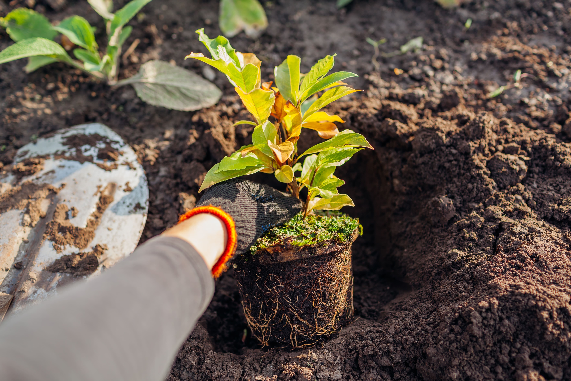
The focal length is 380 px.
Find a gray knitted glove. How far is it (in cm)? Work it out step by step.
Pixel: (251, 207)
Endpoints: (201, 198), (293, 215)
Size in the image = sqrt((293 - 201)^2 + (215 - 198)^2) = 94 px
Real size: about 11.3 cm
Depth = focal length * real size / size in the image = 380 * 11.3 / 94 = 45.7 cm
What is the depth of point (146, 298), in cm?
29.5
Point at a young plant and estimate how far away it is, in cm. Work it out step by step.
Pixel: (286, 123)
Endpoints: (202, 29), (343, 205)
Size in the image = sqrt((343 - 202)^2 + (205 - 29)^2) = 226 px
Real size: about 27.7 cm
Depth = focal length * real size / size in the image = 380 * 27.7 / 226 = 46.6 cm
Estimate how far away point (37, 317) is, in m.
0.263
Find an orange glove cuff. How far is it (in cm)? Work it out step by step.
Pixel: (229, 229)
Endpoints: (206, 206), (225, 270)
Size in the image = sqrt((225 - 206)^2 + (270 - 206)^2) = 67 px
Real size: about 7.0 cm
Depth = focal length * real size / size in the image = 380 * 7.0 / 67 = 39.7 cm
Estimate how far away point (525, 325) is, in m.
0.414
